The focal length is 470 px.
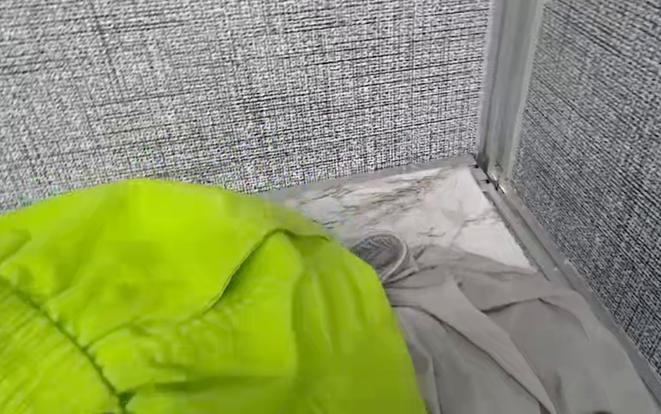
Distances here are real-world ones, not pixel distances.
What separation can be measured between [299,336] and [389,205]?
284mm

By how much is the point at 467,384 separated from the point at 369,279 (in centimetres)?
8.0

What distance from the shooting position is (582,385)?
325mm

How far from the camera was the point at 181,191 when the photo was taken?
11.22 inches

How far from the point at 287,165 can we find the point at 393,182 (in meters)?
0.122

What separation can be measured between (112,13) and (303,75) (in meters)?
0.181

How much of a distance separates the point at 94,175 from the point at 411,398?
41.3 centimetres

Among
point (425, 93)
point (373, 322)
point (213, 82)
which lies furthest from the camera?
point (425, 93)

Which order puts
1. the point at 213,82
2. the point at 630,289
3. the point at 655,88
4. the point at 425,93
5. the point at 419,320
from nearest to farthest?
the point at 419,320, the point at 655,88, the point at 630,289, the point at 213,82, the point at 425,93

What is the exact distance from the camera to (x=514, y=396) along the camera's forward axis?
272 millimetres

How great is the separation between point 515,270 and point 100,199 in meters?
0.309

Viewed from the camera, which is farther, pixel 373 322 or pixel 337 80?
pixel 337 80

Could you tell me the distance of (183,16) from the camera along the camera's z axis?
1.438 ft

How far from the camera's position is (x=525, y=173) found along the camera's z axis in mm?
533

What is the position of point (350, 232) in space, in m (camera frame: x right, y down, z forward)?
(0.020, 0.022, 0.466)

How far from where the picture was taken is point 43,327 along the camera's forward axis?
215mm

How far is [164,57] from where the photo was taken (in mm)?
458

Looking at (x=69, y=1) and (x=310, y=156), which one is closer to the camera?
(x=69, y=1)

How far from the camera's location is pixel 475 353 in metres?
0.283

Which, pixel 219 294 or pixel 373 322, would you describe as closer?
pixel 219 294

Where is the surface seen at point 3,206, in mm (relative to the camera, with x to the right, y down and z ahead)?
(-339, -2, 518)

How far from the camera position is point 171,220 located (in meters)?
0.276

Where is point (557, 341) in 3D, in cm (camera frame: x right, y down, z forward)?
(17.0, 9.3, 35.0)
